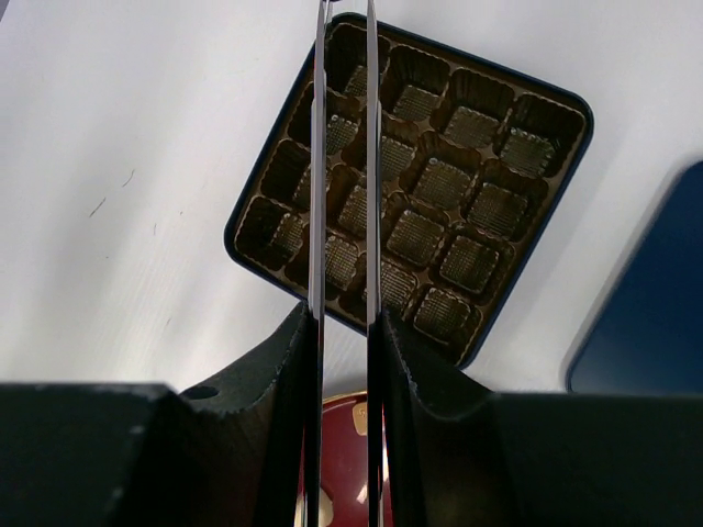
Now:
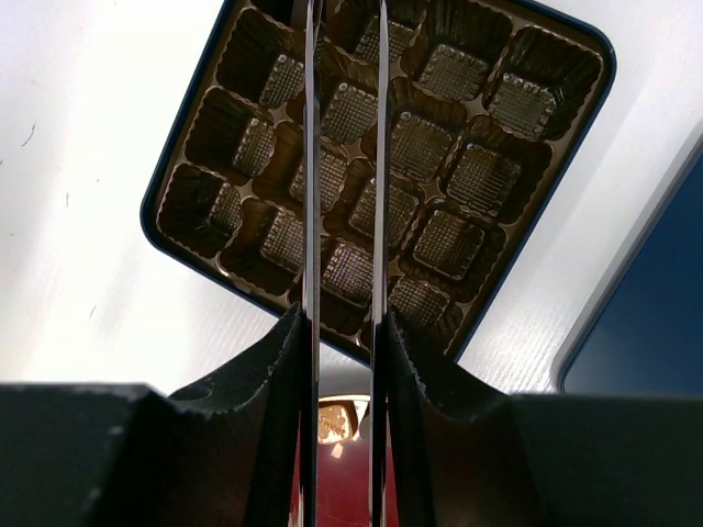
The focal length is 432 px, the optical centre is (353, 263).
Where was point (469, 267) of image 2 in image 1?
[486, 282]
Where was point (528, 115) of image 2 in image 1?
[532, 160]
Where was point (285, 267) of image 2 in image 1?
[332, 282]
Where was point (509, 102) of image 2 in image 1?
[516, 150]
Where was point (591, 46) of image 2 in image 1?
[575, 107]
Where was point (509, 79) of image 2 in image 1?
[516, 132]
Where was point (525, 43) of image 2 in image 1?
[526, 105]
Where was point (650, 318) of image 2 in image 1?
[643, 327]
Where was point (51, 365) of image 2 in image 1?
[130, 367]
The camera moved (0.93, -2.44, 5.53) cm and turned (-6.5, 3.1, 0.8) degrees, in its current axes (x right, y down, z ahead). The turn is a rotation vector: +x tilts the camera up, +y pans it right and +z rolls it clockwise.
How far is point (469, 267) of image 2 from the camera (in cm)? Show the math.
In image 1: (486, 282)
Lens distortion: small
Without the rotation = (486, 282) rotated by (6.5, -3.1, -0.8) degrees = (461, 231)
Disparity in y = 231 - 267 = -36 px
Pixels from centre = 231 - 263 = -32 px
Depth = (focal length * move down - pixels from centre * move ahead) / disparity = (432 * (-2.44) - (-32) * 5.53) / (-36) = (-1054.08 - (-176.96)) / (-36) = -877.12 / (-36) = 24.4 cm
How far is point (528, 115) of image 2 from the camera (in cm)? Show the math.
In image 1: (532, 160)
Lens distortion: small
Without the rotation = (532, 160) rotated by (6.5, -3.1, -0.8) degrees = (509, 107)
Disparity in x = 509 - 528 = -19 px
Pixels from centre = 509 - 353 = 156 px
Depth = (focal length * move right - pixels from centre * move ahead) / disparity = (432 * 0.93 - 156 * 5.53) / (-19) = (401.76 - 862.68) / (-19) = -460.92 / (-19) = 24.3 cm
